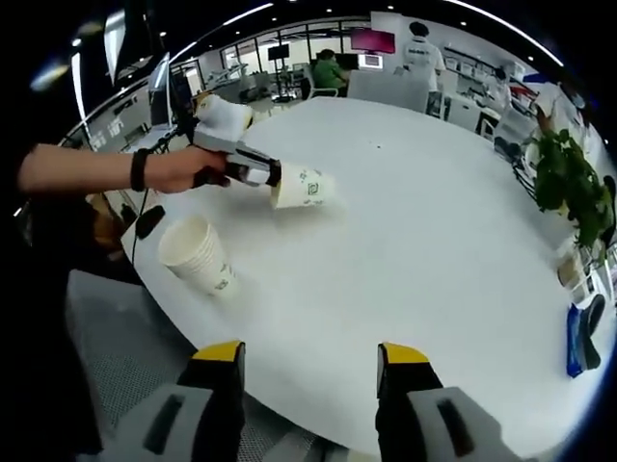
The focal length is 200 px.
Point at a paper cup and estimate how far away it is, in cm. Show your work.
Location: (305, 187)
Edge pixels: (300, 206), (308, 168)
Apparent size = √((308 − 300)² + (206 − 168)²) = 39 px
True size ≈ 5.9 cm
Depth = focal length × true size ÷ apparent size = 200 × 5.9 ÷ 39 = 30.3 cm
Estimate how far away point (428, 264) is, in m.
0.271
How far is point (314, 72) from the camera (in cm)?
162.2
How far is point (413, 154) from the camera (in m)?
0.468
